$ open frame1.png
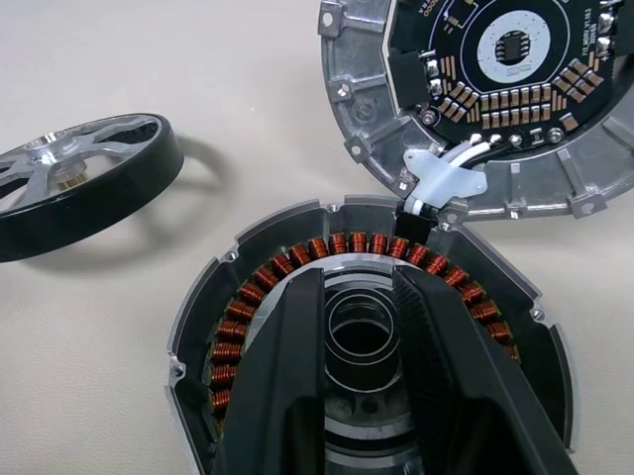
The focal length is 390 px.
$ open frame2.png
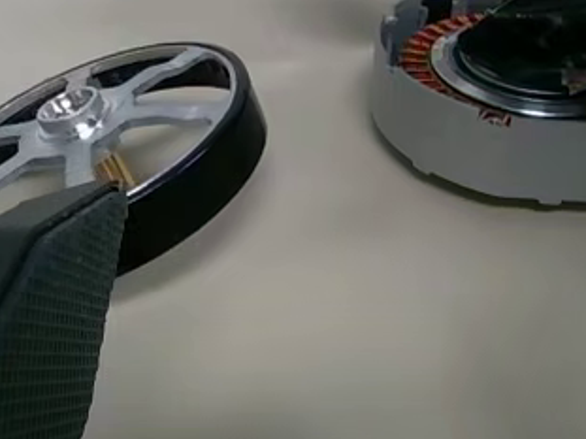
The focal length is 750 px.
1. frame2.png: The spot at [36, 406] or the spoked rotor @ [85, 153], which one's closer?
It looks like the spot at [36, 406] is nearer.
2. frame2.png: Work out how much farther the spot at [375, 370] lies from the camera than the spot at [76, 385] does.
The gap is 7 centimeters.
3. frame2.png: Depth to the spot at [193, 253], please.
Maybe 19 centimeters.
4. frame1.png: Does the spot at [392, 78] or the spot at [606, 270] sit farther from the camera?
The spot at [606, 270] is farther.
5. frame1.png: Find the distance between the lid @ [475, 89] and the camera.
The depth is 10 centimeters.
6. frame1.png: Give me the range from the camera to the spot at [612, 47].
9 centimeters from the camera.
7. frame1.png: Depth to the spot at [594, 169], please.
I'd estimate 10 centimeters.
